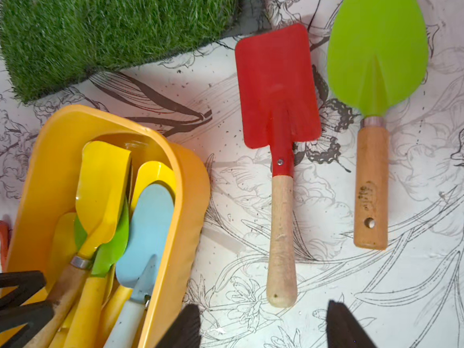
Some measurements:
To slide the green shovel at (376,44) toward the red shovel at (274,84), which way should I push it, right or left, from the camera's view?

left

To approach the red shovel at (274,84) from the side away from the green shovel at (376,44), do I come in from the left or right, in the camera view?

left

